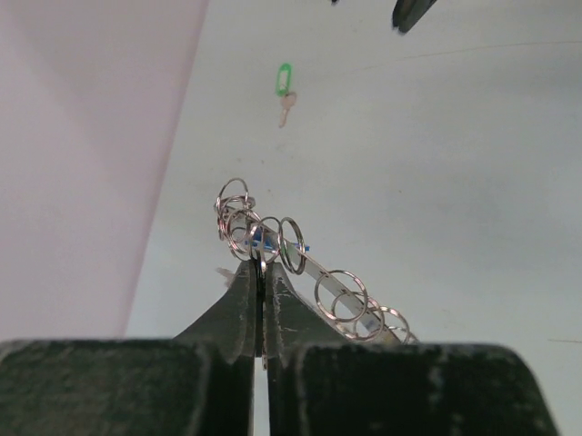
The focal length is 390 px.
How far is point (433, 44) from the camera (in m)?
0.43
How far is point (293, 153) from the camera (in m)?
0.54
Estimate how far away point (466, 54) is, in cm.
40.3
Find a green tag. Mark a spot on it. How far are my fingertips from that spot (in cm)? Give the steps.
Where the fingertips would meet: pixel (264, 268), depth ≈ 14.9 cm
Green tag: pixel (285, 70), depth ≈ 56.8 cm
Forward = object depth − fingertip depth = 56.8 − 14.9 = 41.9 cm
Right of the fingertips ≈ 2.7 cm
Down from the fingertips ≈ -23.5 cm
Total distance = √(forward² + right² + down²) = √(41.9² + 2.7² + (-23.5)²) = 48.1 cm
